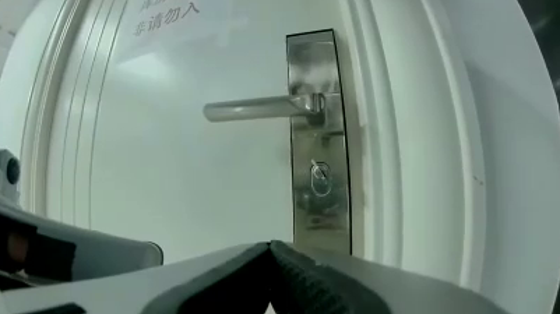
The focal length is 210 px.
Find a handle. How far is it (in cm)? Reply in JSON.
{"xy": [281, 106], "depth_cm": 21.1}
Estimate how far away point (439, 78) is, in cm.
18.1
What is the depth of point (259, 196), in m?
0.27
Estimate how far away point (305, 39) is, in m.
0.28
